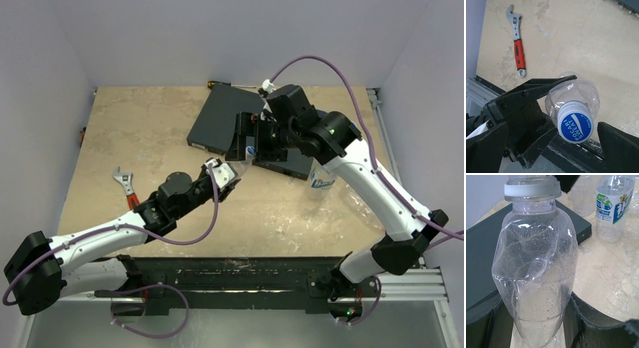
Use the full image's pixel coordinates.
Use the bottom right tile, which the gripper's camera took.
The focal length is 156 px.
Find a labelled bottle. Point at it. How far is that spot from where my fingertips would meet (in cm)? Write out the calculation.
Where the fingertips would meet: at (539, 288), depth ~ 14.8 cm
Labelled bottle: at (612, 207), depth ~ 31.8 cm
Ahead = object depth - fingertip depth = 31.8 - 14.8 = 17.0 cm
Right of the fingertips ~ 14.1 cm
Down from the fingertips ~ -13.7 cm
Distance = sqrt(ahead**2 + right**2 + down**2) = sqrt(17.0**2 + 14.1**2 + (-13.7)**2) = 26.0 cm
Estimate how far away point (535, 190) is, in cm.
7.7
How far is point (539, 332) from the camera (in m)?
0.095
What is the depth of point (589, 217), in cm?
48.1
